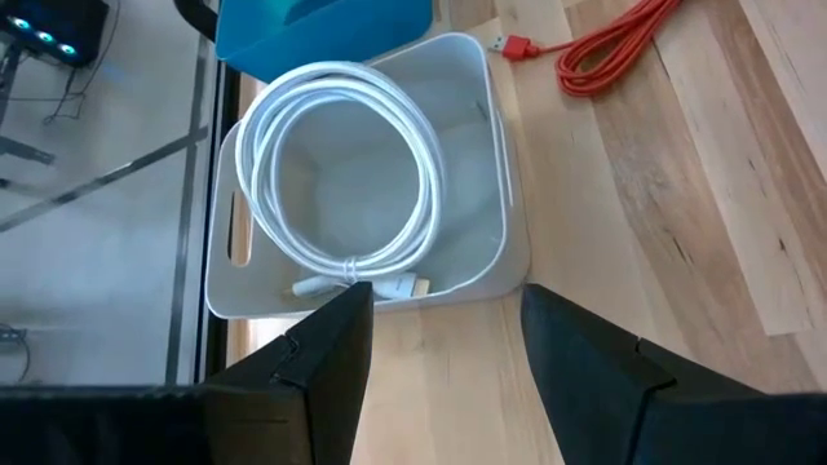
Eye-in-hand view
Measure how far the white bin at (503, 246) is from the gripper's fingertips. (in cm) 8.5 centimetres
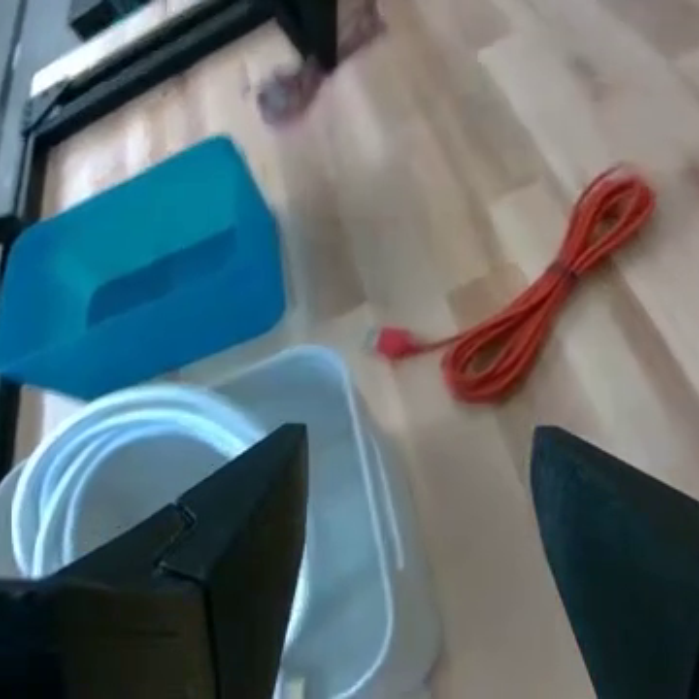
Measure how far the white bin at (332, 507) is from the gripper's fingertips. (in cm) 22.8 centimetres
